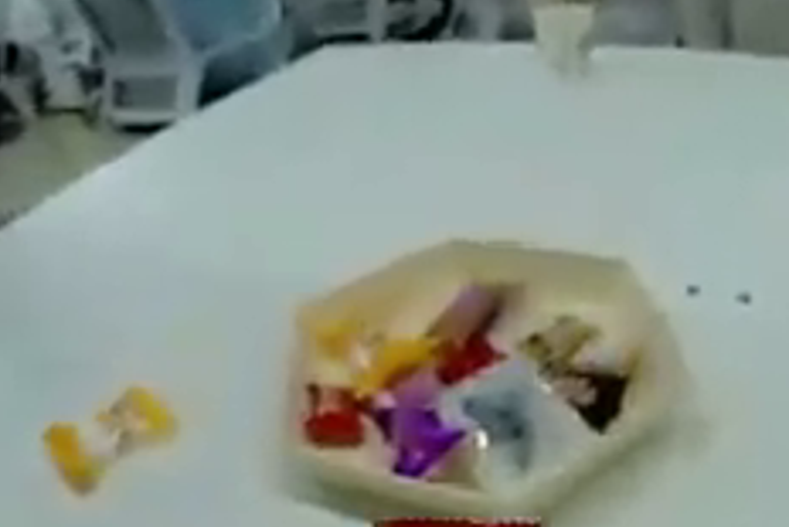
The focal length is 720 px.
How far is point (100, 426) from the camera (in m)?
0.360
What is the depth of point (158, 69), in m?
1.839
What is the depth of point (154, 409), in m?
0.381
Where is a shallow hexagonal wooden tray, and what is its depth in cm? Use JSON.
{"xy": [399, 297], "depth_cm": 43.6}
